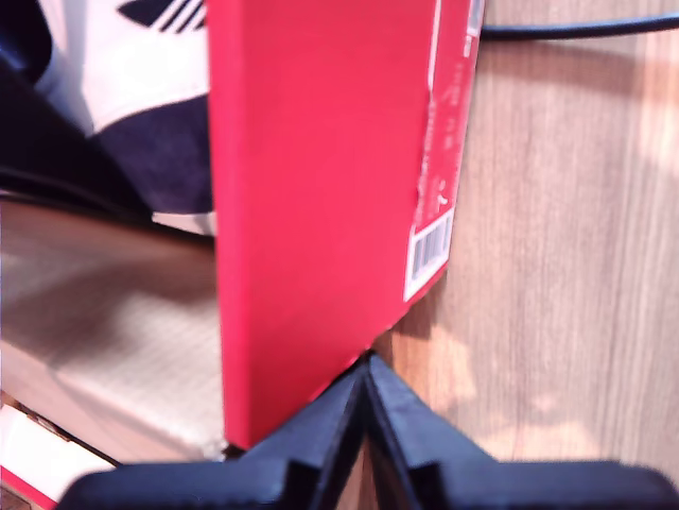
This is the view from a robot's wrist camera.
the spot at (x=46, y=488) z distance from camera (cm): 30.6
farther item, the spot at (x=525, y=362) vs the spot at (x=84, y=155): spot at (x=525, y=362)
direct distance the spot at (x=314, y=225)–the spot at (x=521, y=233) (cm): 10.4
closest between the spot at (x=338, y=277) and the spot at (x=521, y=233): spot at (x=338, y=277)
